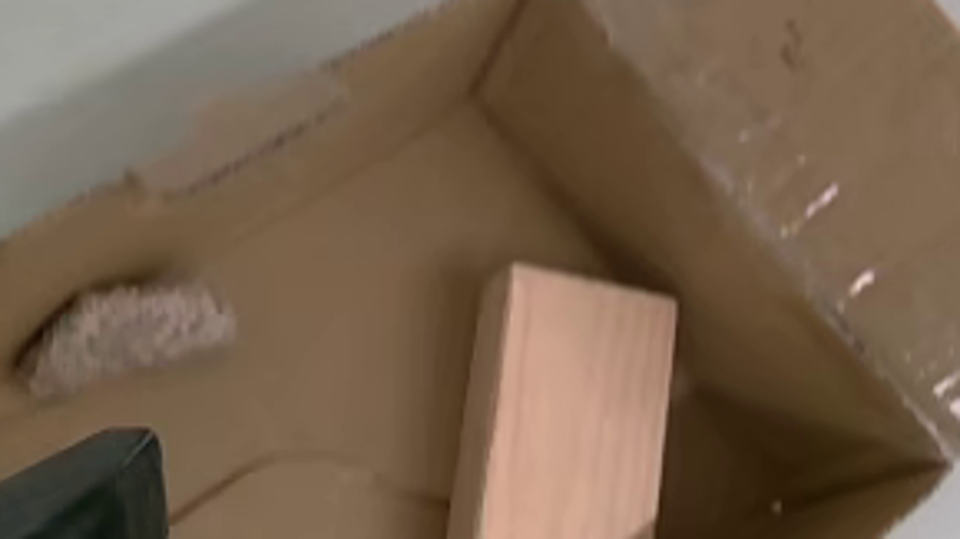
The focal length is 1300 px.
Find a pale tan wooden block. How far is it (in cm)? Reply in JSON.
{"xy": [557, 491], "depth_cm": 41.6}
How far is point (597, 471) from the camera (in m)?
0.422
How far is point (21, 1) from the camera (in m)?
0.467
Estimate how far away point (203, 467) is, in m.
0.427
